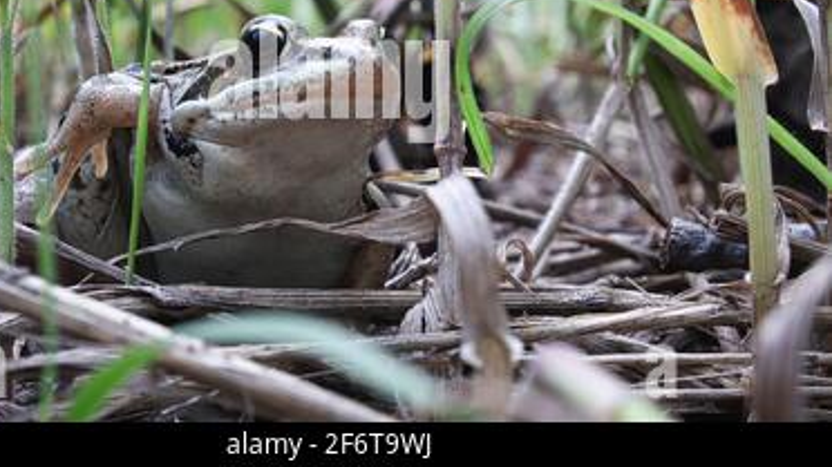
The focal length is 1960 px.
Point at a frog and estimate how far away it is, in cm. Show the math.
Position in the image: (231, 159)
Edges: (21, 208), (396, 115)
Size in pixels = sqrt((396 - 21)^2 + (208 - 115)^2) = 386 px
Physical size: about 5.0 cm
Distance = focal length * physical size / size in pixels = 1960 * 5.0 / 386 = 25.4 cm
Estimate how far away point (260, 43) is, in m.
0.25
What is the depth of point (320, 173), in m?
0.25
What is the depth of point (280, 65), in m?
0.24
